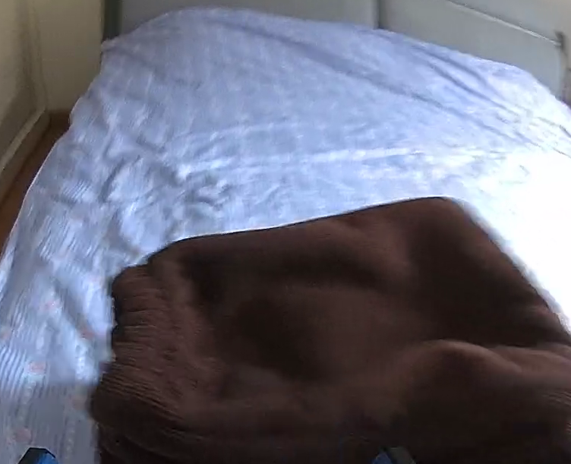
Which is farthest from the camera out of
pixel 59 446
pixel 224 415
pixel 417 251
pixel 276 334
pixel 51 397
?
pixel 51 397

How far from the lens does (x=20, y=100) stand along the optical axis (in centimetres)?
173.6

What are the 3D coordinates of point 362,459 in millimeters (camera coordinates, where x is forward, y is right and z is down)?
(164, 33, 86)

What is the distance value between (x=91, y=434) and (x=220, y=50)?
43.22 inches

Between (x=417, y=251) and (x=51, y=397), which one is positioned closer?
(x=417, y=251)

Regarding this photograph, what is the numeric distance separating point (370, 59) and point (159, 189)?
88.0 cm

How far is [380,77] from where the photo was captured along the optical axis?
122.7 centimetres

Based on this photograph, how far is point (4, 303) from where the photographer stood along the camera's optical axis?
1.618 feet

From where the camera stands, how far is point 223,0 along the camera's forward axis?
1.475 meters

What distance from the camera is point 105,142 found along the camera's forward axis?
0.809 metres

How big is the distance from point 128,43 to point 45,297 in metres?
1.083

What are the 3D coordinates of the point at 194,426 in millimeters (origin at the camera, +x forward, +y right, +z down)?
(169, -35, 76)

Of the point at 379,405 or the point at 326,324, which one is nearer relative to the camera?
the point at 379,405

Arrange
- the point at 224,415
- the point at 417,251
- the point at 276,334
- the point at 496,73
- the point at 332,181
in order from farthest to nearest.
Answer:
1. the point at 496,73
2. the point at 332,181
3. the point at 417,251
4. the point at 276,334
5. the point at 224,415

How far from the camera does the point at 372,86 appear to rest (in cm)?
116.8

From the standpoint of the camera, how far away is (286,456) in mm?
165

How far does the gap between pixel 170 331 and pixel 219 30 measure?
1285mm

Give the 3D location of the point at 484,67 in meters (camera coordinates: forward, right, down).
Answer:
(1.442, 0.695, -0.591)

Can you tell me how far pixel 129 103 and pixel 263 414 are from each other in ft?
3.031

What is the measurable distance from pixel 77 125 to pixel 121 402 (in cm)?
83.9

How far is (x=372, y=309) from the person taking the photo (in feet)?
0.757

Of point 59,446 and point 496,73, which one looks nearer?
point 59,446

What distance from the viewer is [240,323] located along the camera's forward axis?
0.224 metres
